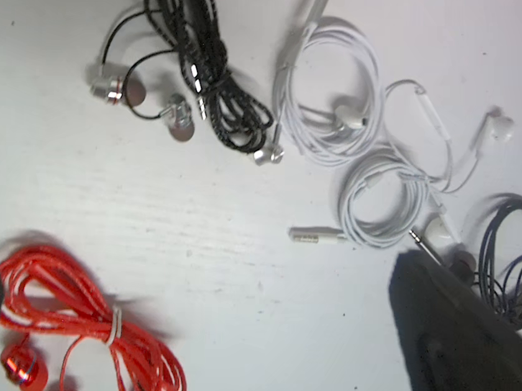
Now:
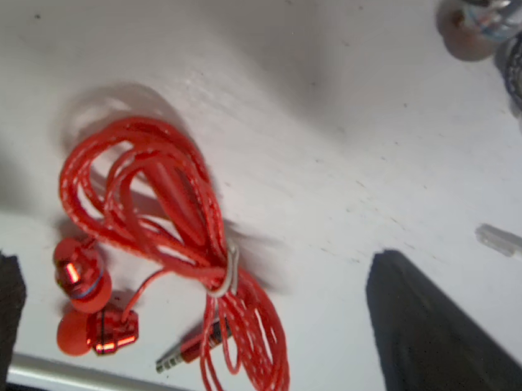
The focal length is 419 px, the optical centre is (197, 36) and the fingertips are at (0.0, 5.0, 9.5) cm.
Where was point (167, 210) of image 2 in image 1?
[62, 300]
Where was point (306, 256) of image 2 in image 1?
[178, 300]
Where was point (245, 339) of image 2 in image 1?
[143, 372]
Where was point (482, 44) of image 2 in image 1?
[183, 130]
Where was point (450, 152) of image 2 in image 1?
[228, 191]
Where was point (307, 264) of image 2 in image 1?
[183, 306]
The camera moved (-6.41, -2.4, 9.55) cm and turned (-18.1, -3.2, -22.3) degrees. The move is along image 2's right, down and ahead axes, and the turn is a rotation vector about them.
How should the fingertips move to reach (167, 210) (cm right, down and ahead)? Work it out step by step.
Match in image 1: (62, 300)
Lens distortion: small, but non-square pixels can throw off triangulation
Depth by eye ≈ 10.8 cm
Right of the camera ≈ -0.8 cm
Down from the camera ≈ 4.2 cm
Offset = (right, down, depth) - fingertips = (-0.8, 4.2, 10.8) - (0.0, 5.0, 9.5) = (-0.8, -0.8, 1.3) cm
Between the fingers? no
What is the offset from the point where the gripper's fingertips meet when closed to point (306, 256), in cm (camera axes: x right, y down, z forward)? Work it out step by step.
Match in image 1: (178, 300)
Lens distortion: small
With the camera's turn undone = (178, 300) rotated by (18.1, 3.2, 22.3) degrees = (139, 125)
Disparity in x = 139 - 306 = -167 px
Pixels from centre = 139 - 197 = -58 px
Depth = (focal length · move right - pixels from centre · move ahead) / disparity = (419 · (-6.41) - (-58) · 9.55) / (-167) = (-2685.79 - (-553.9)) / (-167) = -2131.89 / (-167) = 12.8 cm
Right of the camera ≈ 3.3 cm
Down from the camera ≈ 6.3 cm
Offset = (right, down, depth) - fingertips = (3.3, 6.3, 12.8) - (0.0, 5.0, 9.5) = (3.3, 1.3, 3.3) cm
Between the fingers? no
